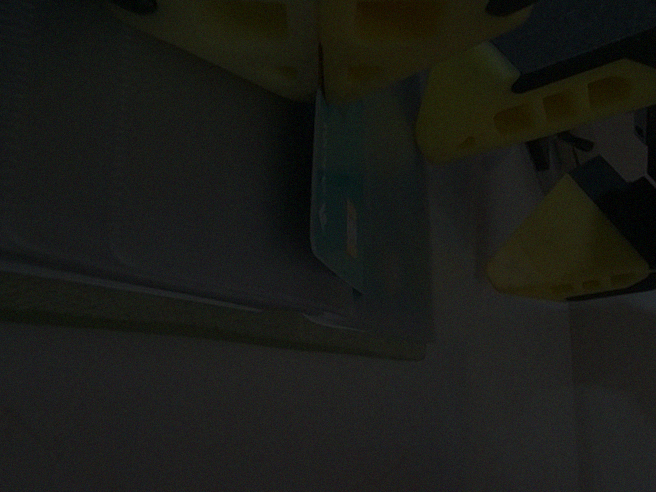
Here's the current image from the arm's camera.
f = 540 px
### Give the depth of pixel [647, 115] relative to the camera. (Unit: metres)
0.204 m

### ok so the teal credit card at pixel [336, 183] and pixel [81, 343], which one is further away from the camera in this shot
The teal credit card at pixel [336, 183]

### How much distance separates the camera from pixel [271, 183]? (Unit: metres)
0.103 m

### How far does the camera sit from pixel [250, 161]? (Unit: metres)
0.098 m

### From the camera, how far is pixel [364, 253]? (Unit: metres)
0.133 m

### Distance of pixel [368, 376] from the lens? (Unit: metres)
0.137 m

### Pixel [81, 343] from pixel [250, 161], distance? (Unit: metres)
0.045 m

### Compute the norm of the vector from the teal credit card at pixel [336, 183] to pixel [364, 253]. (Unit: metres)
0.025 m

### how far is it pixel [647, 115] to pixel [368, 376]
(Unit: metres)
0.154 m

